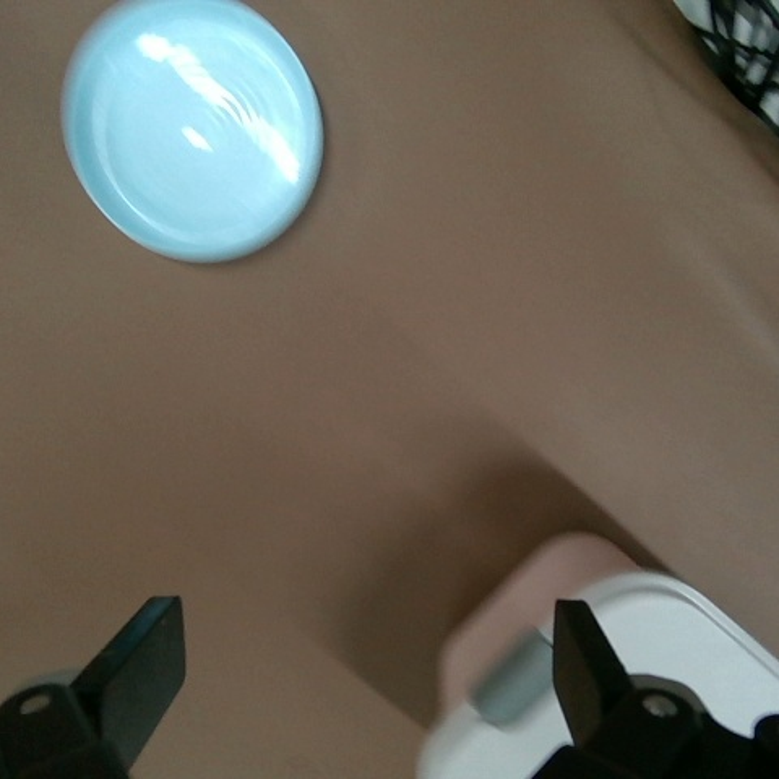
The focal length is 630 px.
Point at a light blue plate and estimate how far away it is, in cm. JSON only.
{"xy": [195, 129], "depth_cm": 47.1}
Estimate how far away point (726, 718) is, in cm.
40.9
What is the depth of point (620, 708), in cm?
10.7
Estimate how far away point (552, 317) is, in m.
0.514
